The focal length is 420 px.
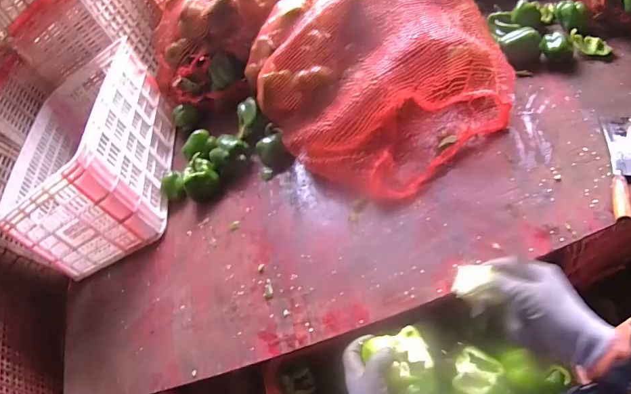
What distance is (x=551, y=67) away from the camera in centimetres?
76.0

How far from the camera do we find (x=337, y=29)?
75.1cm

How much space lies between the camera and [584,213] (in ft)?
1.840

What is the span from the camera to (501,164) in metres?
0.673

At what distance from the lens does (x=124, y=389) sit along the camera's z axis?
704mm

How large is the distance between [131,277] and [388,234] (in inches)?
22.94

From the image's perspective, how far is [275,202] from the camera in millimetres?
822

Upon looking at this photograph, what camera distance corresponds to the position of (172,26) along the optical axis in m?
1.023

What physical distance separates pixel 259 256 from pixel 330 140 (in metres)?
0.245

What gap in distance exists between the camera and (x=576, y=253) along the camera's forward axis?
584mm

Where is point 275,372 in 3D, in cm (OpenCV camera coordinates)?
(-7.9, 30.9, 69.9)

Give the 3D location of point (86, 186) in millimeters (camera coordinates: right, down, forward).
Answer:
(-452, -31, 734)

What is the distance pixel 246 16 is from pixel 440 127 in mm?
513

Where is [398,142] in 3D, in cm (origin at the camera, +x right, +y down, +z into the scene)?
(15.1, -10.2, 75.6)

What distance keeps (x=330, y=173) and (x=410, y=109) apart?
0.203 meters

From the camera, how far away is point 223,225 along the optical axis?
0.839 m
